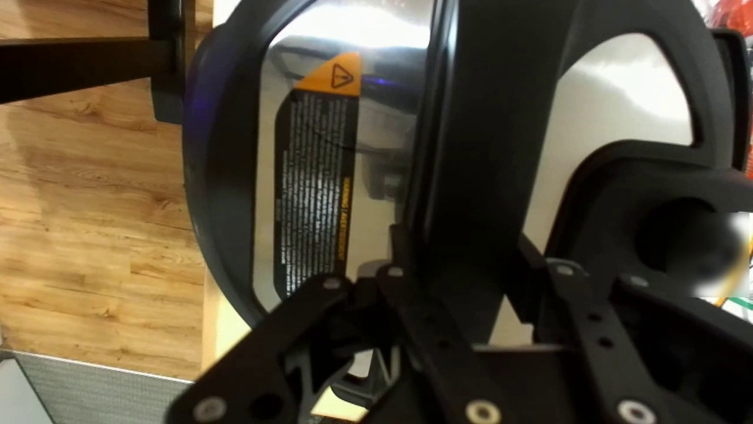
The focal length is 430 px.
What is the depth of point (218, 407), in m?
0.078
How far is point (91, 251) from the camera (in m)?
1.463
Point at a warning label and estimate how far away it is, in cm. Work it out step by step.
Pixel: (317, 113)
Endpoints: (274, 172), (352, 178)
Span in the image = √((352 - 274)² + (178 - 172)²) = 78 px
Real span ≈ 3.5 cm
Distance = focal length × real span / span in the image = 430 × 3.5 / 78 = 19.3 cm
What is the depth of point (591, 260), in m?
0.180
